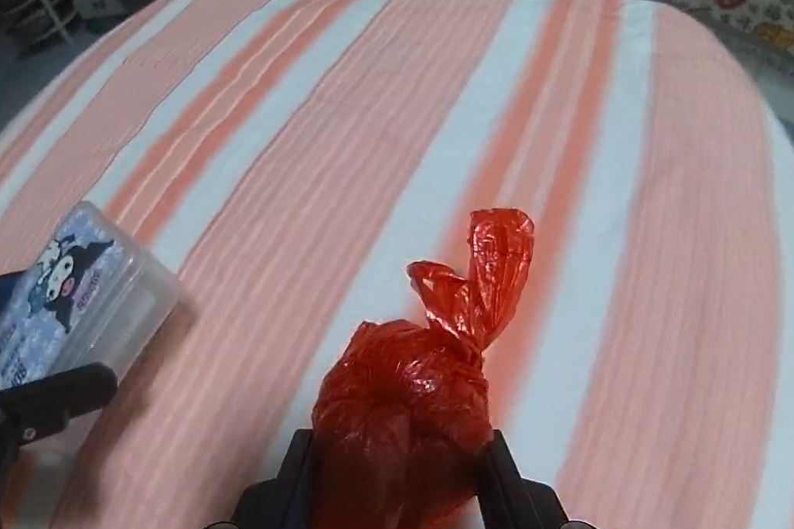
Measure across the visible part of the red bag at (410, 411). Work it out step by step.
True span ≈ 4.6 cm
Endpoints: (322, 385), (491, 435)
Span in pixels = √((491 - 322)² + (435 - 385)²) = 176 px
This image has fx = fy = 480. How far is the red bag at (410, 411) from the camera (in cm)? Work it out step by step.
Depth = focal length · true span / span in pixels = 480 · 4.6 / 176 = 12.5 cm
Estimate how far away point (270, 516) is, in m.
0.08
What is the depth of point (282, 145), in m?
0.23
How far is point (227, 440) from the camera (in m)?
0.17
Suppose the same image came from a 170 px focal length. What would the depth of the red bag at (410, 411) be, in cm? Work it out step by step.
Depth = focal length · true span / span in pixels = 170 · 4.6 / 176 = 4.4 cm
